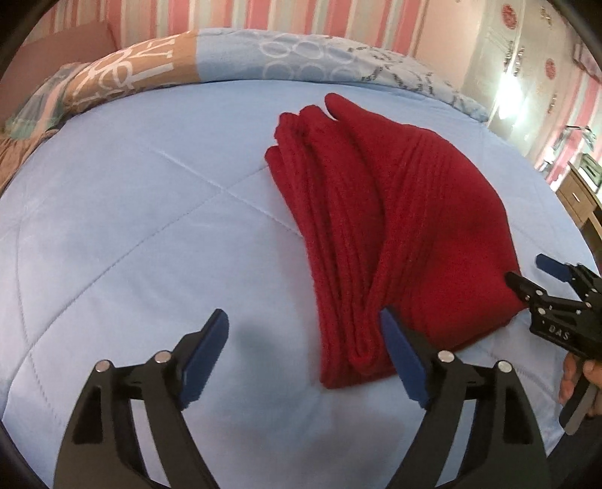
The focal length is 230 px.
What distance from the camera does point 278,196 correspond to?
9.98 inches

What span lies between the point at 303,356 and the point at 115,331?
166mm

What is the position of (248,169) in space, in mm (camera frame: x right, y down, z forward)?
(-68, -100, 282)

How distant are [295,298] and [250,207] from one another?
4.41 inches

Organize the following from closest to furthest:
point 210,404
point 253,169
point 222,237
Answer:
point 210,404
point 222,237
point 253,169

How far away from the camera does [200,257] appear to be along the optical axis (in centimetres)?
20.1

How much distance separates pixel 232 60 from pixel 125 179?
487 mm

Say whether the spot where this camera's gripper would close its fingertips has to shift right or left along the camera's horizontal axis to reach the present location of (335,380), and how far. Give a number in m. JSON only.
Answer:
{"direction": "right", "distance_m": 0.023}

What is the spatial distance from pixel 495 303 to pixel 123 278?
0.327 m

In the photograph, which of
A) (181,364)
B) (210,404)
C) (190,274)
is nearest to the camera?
(181,364)

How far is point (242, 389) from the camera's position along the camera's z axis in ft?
0.461

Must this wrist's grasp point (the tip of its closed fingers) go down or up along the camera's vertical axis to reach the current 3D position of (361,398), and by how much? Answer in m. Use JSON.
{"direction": "down", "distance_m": 0.078}

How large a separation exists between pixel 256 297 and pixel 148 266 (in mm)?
112

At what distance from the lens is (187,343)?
8.2 cm

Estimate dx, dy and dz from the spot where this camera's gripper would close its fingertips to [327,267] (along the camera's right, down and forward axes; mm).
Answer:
(18, -21, 26)

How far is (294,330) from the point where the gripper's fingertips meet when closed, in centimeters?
5.2

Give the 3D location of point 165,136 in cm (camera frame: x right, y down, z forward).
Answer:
(-24.3, -19.8, 32.8)

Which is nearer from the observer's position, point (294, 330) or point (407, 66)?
point (294, 330)

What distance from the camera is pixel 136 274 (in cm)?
17.9

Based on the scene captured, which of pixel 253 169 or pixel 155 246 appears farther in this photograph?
pixel 253 169

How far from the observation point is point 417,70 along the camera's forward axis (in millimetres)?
630

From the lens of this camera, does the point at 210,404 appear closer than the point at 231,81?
Yes

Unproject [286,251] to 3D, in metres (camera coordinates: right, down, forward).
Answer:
(-0.013, 0.004, 0.214)

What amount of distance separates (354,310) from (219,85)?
65.9cm

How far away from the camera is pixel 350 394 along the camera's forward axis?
0.470ft

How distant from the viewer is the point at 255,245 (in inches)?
8.49

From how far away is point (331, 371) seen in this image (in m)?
0.136
